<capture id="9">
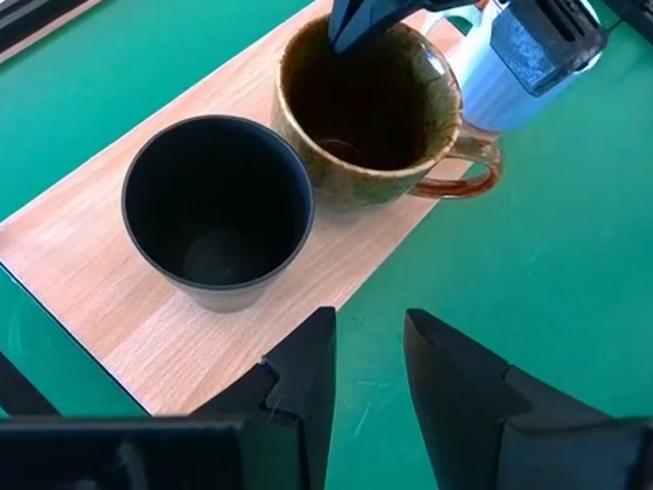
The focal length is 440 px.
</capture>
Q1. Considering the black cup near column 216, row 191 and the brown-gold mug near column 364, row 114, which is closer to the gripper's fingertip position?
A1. black cup

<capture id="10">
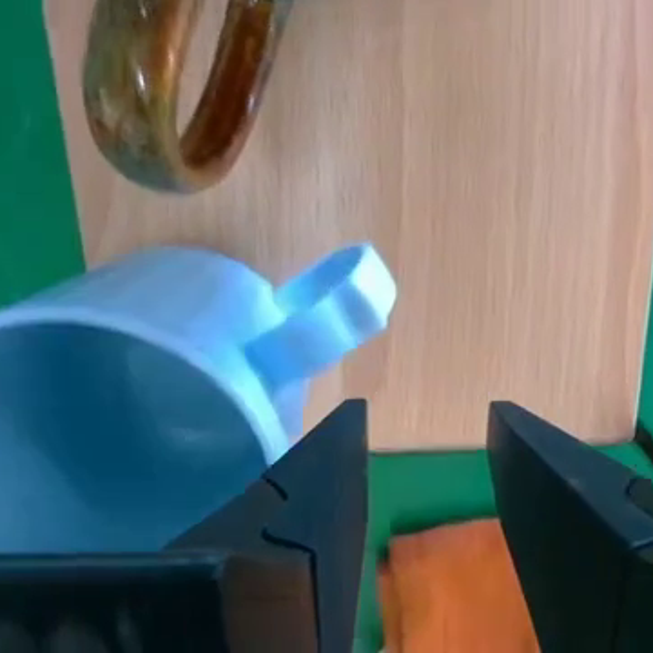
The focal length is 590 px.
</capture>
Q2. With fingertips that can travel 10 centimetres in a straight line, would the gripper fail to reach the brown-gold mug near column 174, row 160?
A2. no

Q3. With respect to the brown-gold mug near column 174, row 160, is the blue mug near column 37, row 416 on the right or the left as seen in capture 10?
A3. left

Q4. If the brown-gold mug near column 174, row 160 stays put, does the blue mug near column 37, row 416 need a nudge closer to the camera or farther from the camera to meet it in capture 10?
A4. closer

